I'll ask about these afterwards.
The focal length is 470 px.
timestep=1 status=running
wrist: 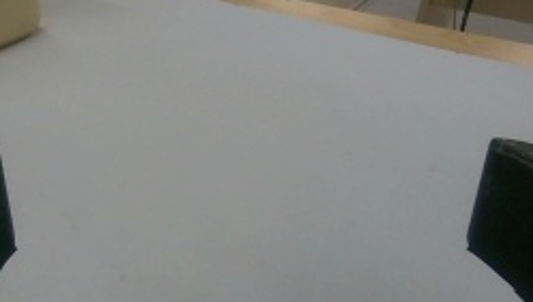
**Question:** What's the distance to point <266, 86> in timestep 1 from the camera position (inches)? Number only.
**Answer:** 12.9

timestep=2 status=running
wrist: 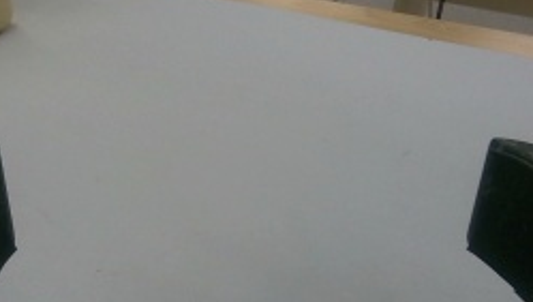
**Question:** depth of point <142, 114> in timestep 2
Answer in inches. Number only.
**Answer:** 11.1

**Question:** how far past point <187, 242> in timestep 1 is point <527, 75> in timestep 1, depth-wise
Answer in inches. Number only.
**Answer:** 5.9

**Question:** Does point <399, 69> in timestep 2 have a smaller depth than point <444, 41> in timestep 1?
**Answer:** yep

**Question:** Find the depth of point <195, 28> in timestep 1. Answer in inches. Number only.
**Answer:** 16.0

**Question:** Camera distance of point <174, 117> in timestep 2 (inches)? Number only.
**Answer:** 11.1

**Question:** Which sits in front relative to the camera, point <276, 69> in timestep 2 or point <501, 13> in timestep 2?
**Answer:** point <276, 69> in timestep 2

